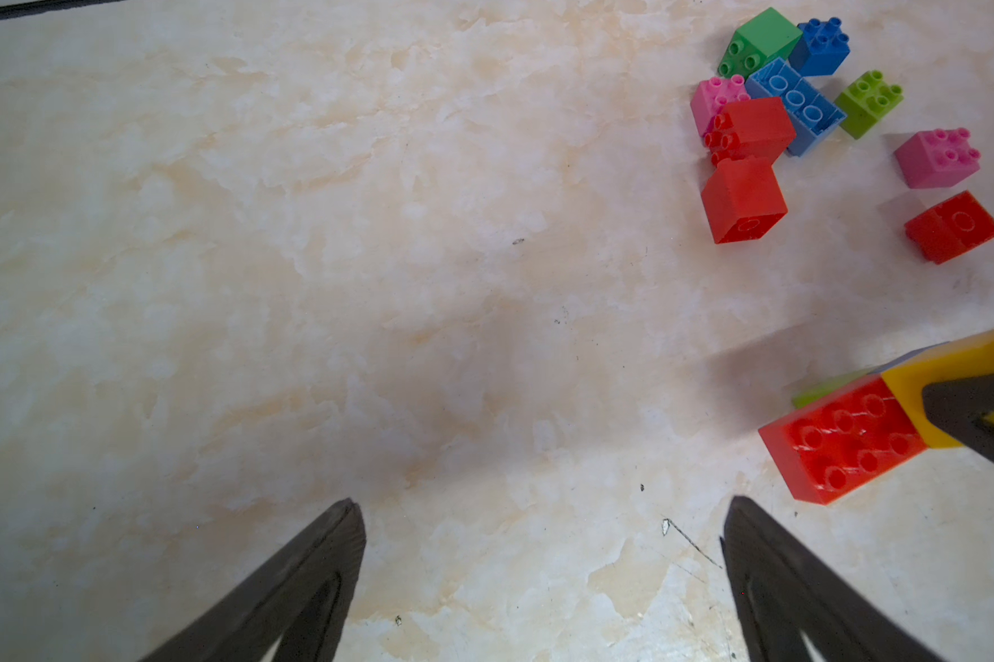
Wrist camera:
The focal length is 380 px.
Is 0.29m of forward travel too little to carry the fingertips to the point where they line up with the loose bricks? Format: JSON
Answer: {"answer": false}
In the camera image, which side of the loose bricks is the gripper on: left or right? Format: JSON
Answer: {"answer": "left"}
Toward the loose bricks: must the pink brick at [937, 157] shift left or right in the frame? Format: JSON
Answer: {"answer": "left"}
